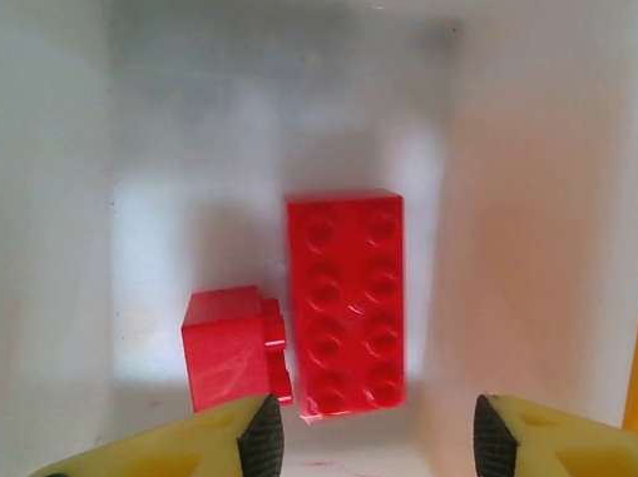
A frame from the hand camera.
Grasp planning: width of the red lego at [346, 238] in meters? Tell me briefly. Approximately 0.030 meters.
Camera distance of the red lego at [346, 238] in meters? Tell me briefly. 0.130 meters, roughly.
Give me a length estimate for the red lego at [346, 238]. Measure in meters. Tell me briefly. Looks like 0.060 meters.
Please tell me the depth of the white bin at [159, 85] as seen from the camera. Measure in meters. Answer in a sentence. It's roughly 0.134 meters from the lens.
